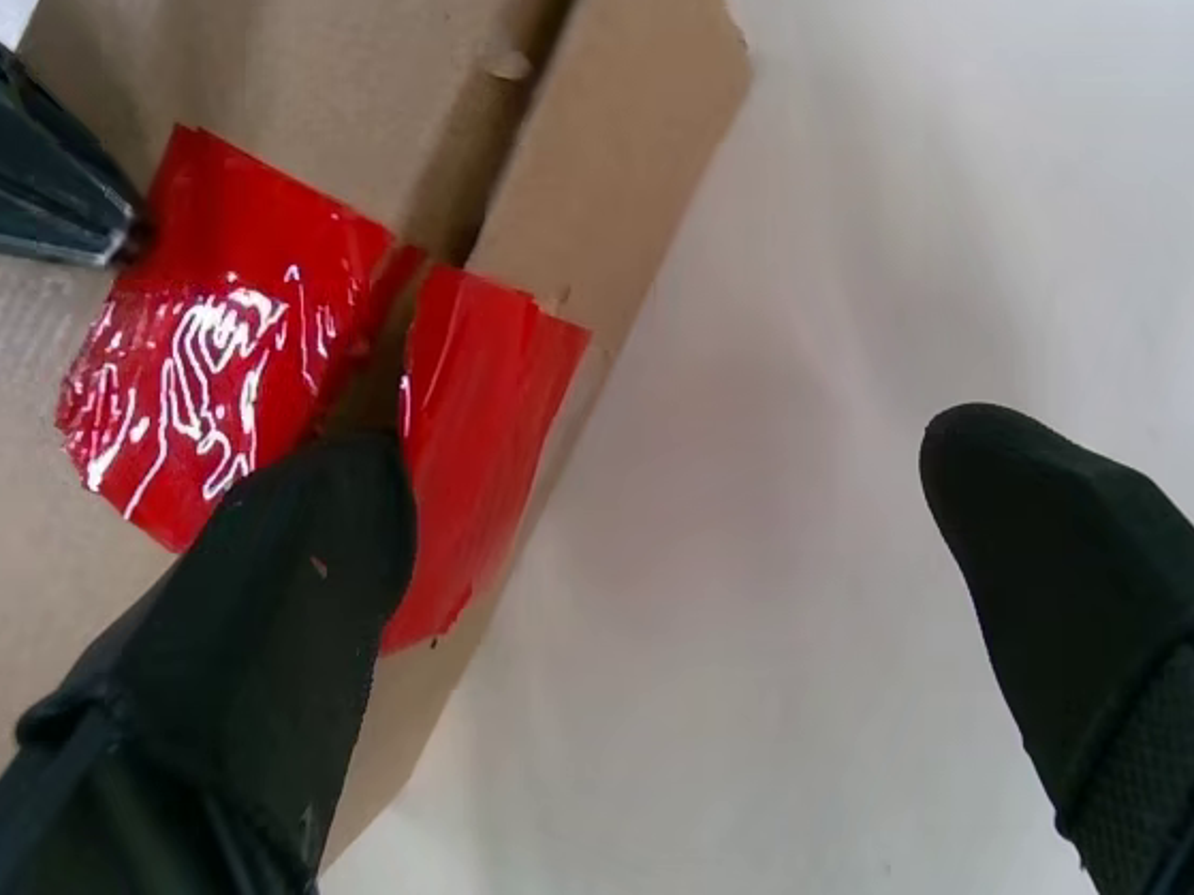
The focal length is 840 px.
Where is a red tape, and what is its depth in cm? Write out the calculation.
Position in the image: (214, 330)
Endpoints: (115, 507), (300, 183)
Size in the image = sqrt((300 - 115)**2 + (507 - 183)**2) = 373 px
Real size ~ 4.4 cm
Distance = focal length * real size / size in the image = 840 * 4.4 / 373 = 9.9 cm
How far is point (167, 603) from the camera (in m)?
0.062
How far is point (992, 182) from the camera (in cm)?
14.0
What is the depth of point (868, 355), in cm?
14.1
